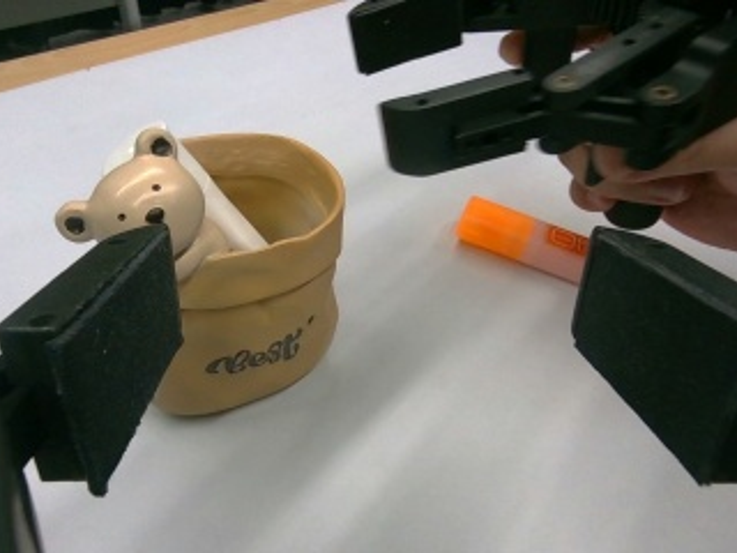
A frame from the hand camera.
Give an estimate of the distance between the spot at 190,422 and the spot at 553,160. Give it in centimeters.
Estimated: 28.9 cm.
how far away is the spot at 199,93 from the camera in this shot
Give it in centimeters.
36.4 cm from the camera.
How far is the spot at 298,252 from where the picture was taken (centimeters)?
Looks like 14.8 cm.
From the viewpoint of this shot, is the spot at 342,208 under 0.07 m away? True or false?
false
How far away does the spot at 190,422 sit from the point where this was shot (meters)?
Looks like 0.182 m.
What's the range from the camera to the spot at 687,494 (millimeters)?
188 mm from the camera.
